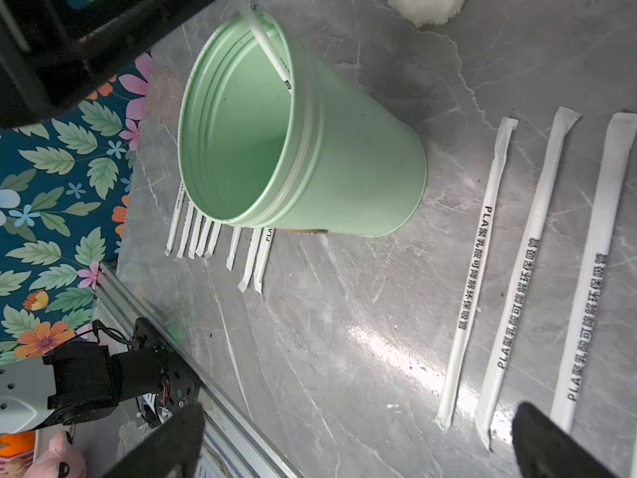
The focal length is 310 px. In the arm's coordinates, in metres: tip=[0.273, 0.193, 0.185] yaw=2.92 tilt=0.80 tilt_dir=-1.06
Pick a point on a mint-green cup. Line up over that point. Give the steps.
Mint-green cup: at (304, 158)
Where the gripper would land: (480, 335)
Offset right in the image ≈ -0.045 m
Offset up in the image ≈ 0.093 m
Image right, in the arm's axes = (cos(yaw), sin(yaw)) = (cos(2.92), sin(2.92)) = (-0.976, 0.220)
Image up, in the arm's axes = (-sin(yaw), cos(yaw)) = (-0.220, -0.976)
Move = offset right · image right + offset up · image up = -0.045 · (-0.976, 0.220) + 0.093 · (-0.220, -0.976) = (0.023, -0.101) m
New position = tip + move = (0.273, 0.193) + (0.023, -0.101) = (0.296, 0.092) m
Length of the move = √(0.023² + (-0.101)²) = 0.104 m
Lined up already (within 0.02 m)? 0.104 ≥ 0.02, so no
